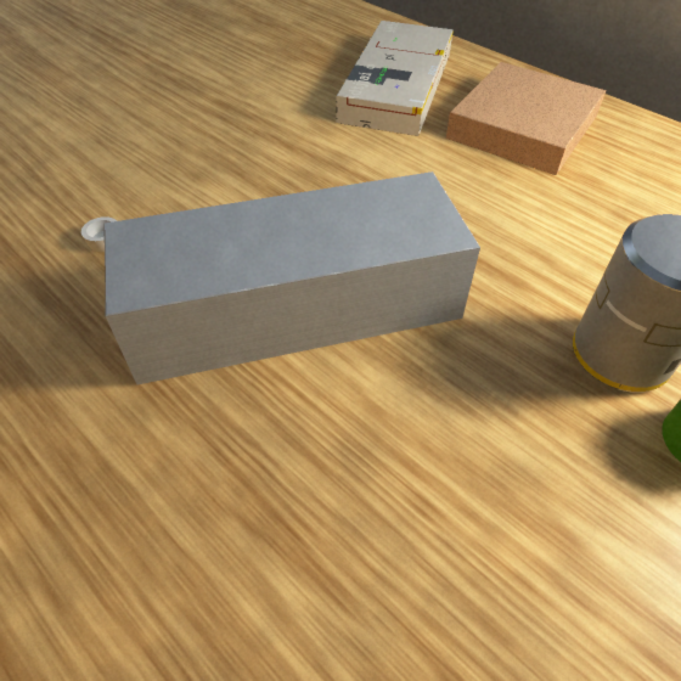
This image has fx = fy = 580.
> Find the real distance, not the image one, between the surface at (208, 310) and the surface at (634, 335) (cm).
28.3
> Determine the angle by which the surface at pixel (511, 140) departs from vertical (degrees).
0
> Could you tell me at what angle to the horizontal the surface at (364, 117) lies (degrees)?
90
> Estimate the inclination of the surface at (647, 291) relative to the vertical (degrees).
0
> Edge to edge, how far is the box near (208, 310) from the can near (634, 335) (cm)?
8.6
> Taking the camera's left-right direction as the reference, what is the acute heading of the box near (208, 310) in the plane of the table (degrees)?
15
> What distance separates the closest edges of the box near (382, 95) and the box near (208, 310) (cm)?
17.9
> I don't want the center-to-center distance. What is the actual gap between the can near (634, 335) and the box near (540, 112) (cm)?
19.8
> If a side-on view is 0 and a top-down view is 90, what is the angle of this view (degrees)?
51
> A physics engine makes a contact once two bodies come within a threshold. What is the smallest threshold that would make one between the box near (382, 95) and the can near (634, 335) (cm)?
29.6
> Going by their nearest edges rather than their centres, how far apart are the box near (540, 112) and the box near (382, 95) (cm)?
3.0
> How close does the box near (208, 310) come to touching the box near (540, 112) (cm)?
16.9
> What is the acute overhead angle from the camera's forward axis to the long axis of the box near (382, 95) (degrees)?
16
